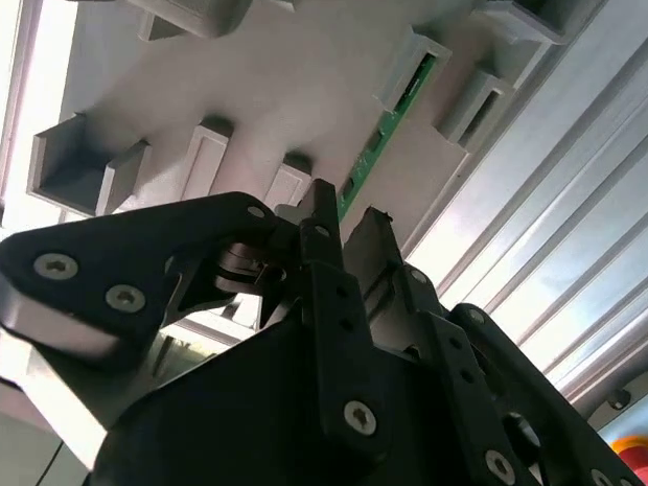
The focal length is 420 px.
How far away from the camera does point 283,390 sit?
2.86 inches

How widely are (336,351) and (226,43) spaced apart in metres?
0.177

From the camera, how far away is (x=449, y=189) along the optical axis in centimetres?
24.6

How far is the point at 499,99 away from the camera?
192 mm

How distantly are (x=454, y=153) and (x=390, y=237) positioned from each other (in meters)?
0.109

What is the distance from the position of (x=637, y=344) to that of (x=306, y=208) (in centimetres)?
30.8

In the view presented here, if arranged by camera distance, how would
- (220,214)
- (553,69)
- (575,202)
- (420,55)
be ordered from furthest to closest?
(575,202) → (553,69) → (420,55) → (220,214)

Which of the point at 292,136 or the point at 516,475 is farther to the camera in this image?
the point at 292,136

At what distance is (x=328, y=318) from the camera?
84 millimetres

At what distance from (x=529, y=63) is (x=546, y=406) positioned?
0.578ft

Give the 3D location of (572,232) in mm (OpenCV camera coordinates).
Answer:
(157, -7, 261)

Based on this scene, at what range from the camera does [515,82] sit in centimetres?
21.1

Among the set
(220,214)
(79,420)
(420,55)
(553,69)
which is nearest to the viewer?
(79,420)

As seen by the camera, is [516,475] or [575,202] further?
[575,202]

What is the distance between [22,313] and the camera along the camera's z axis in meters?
0.065

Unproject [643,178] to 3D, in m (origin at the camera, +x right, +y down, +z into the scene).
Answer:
(0.187, -0.038, 0.242)

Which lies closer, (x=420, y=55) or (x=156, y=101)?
(x=420, y=55)

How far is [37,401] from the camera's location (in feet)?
0.234

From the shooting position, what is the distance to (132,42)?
0.198m

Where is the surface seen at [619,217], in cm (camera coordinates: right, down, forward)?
(18.3, -1.6, 25.6)

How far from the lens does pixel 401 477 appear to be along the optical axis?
6.6 cm

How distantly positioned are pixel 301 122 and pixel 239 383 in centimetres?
17.2

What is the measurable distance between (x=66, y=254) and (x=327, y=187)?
0.092 meters
